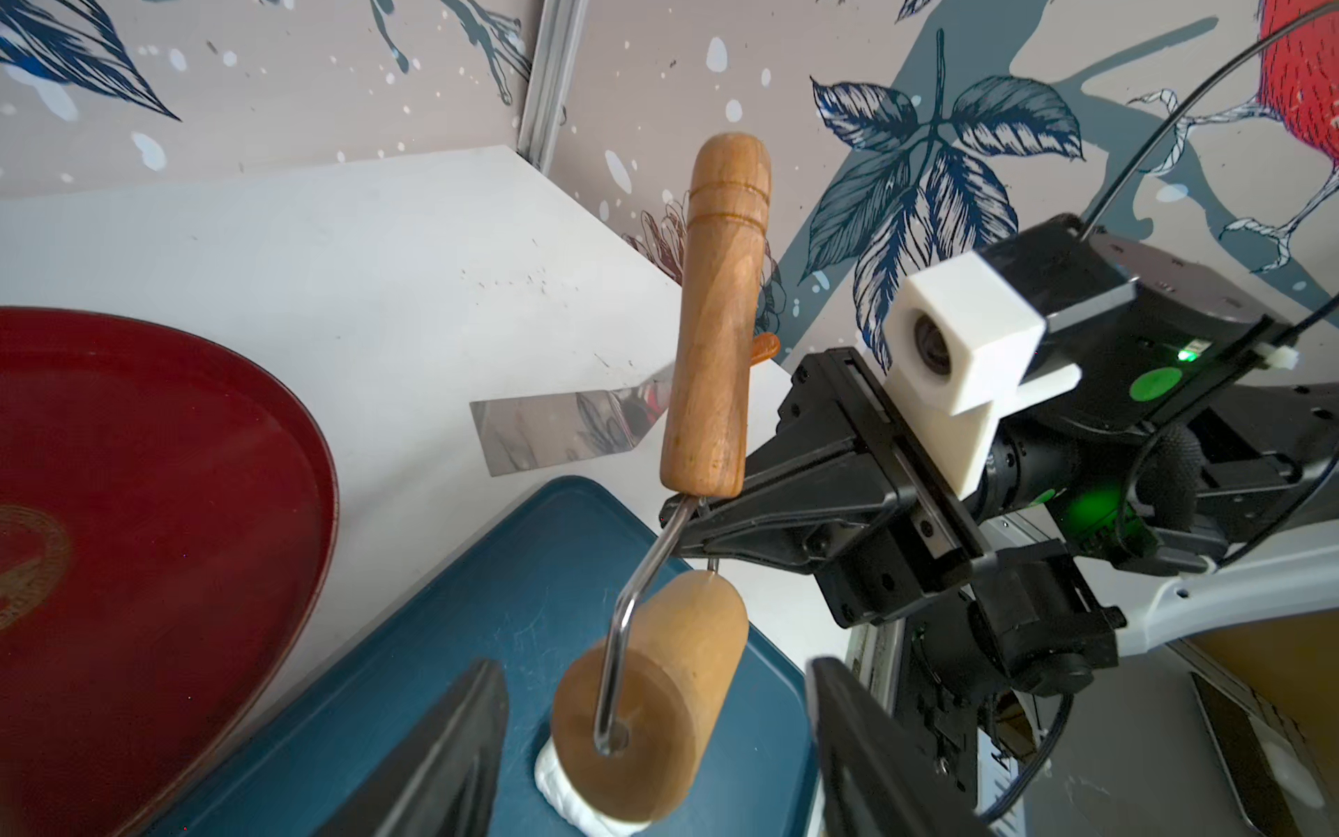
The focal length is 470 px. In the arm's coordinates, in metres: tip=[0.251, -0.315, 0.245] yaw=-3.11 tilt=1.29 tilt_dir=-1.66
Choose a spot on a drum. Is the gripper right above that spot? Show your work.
Drum: pixel (651, 704)
Going straight down, the gripper lands at: (618, 712)
Gap right in the picture ~ 0.007 m
Gap up in the picture ~ 0.002 m
Picture right, in the arm's axes = (cos(yaw), sin(yaw)) = (cos(-3.11), sin(-3.11)) = (-1.000, -0.032)
Picture up, in the arm's axes = (-sin(yaw), cos(yaw)) = (0.032, -1.000)
Move = gap right * picture right + gap up * picture up = 0.007 * (-1.000, -0.032) + 0.002 * (0.032, -1.000) = (-0.007, -0.002) m
Goal = tip + move = (0.251, -0.315) + (-0.007, -0.002) = (0.244, -0.317) m
Length of the move = sqrt((-0.007)**2 + (-0.002)**2) = 0.007 m
Lined up (within 0.02 m)? 0.007 < 0.02, so yes
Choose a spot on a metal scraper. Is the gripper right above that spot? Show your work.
Metal scraper: pixel (566, 434)
Going straight down, the gripper lands at: (618, 712)
Gap right in the picture ~ 0.003 m
Gap up in the picture ~ 0.257 m
Picture right, in the arm's axes = (cos(yaw), sin(yaw)) = (cos(-3.11), sin(-3.11)) = (-1.000, -0.032)
Picture up, in the arm's axes = (-sin(yaw), cos(yaw)) = (0.032, -1.000)
Move = gap right * picture right + gap up * picture up = 0.003 * (-1.000, -0.032) + 0.257 * (0.032, -1.000) = (0.005, -0.257) m
Goal = tip + move = (0.251, -0.315) + (0.005, -0.257) = (0.256, -0.572) m
Length of the move = sqrt(0.005**2 + (-0.257)**2) = 0.257 m
Lined up (within 0.02 m)? 0.257 >= 0.02, so no
